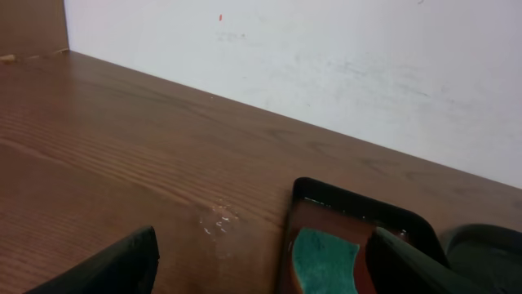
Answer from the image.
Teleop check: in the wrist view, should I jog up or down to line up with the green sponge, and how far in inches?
down by 5.6 inches

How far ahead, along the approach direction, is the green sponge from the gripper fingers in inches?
4.9 inches

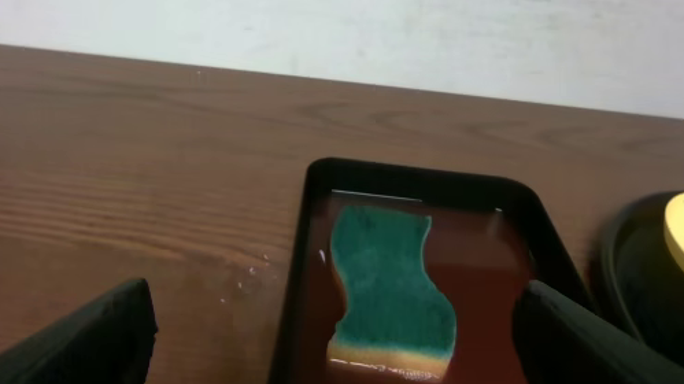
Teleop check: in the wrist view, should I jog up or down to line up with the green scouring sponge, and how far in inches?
down by 5.2 inches

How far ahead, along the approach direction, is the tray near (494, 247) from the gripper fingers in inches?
8.4 inches

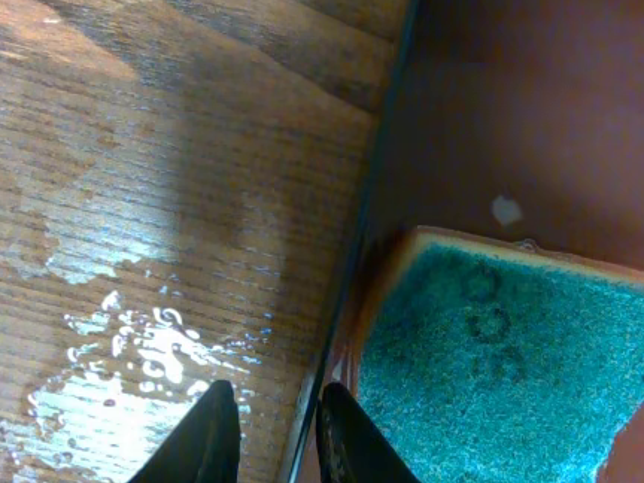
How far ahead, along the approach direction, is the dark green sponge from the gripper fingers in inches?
0.3 inches

